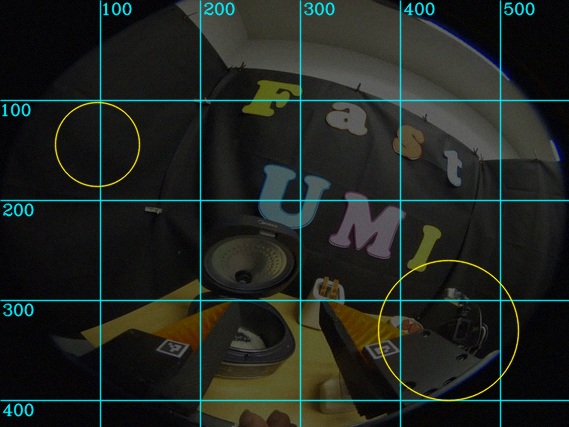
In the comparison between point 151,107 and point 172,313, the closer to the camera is point 172,313.
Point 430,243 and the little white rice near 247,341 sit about 1073 mm from each other.
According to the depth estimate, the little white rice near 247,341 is 379 mm from the camera.
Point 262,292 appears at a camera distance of 460 mm.
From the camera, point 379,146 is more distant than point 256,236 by 539 mm.
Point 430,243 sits 864 mm from the camera.
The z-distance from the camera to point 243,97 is 948 mm.
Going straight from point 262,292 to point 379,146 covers 973 mm.
